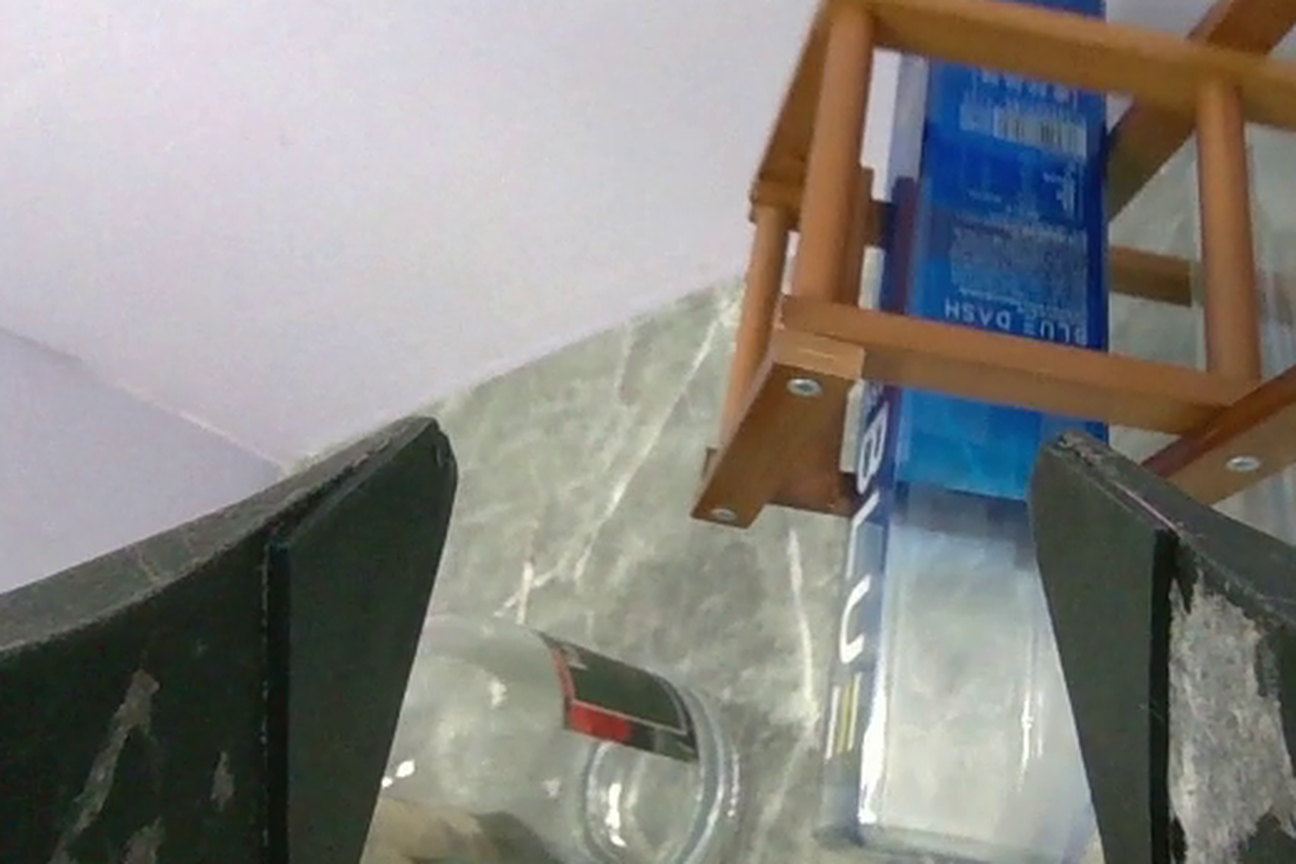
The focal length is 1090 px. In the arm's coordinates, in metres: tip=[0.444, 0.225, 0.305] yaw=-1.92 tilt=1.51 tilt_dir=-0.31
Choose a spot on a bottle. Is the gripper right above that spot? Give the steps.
Bottle: at (563, 760)
Going straight down, the gripper lands at: (1293, 819)
Offset right in the image ≈ -0.226 m
Offset up in the image ≈ 0.028 m
Image right, in the arm's axes = (cos(yaw), sin(yaw)) = (cos(-1.92), sin(-1.92)) = (-0.342, -0.940)
Image up, in the arm's axes = (-sin(yaw), cos(yaw)) = (0.940, -0.342)
Move = offset right × image right + offset up × image up = -0.226 × (-0.342, -0.940) + 0.028 × (0.940, -0.342) = (0.104, 0.203) m
Goal = tip + move = (0.444, 0.225) + (0.104, 0.203) = (0.548, 0.428) m
Length of the move = √(0.104² + 0.203²) = 0.228 m
Lined up (within 0.02 m)? 0.228 ≥ 0.02, so no
